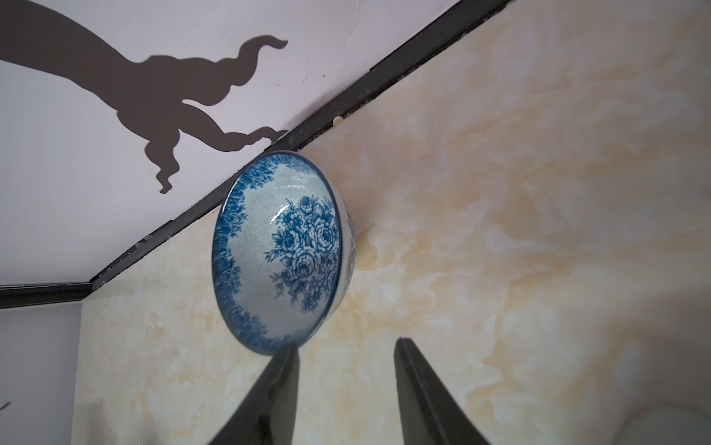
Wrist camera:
**you're the gripper. is the blue-and-white bowl at (x=277, y=250) less than 21 cm from your fingertips?**
Yes

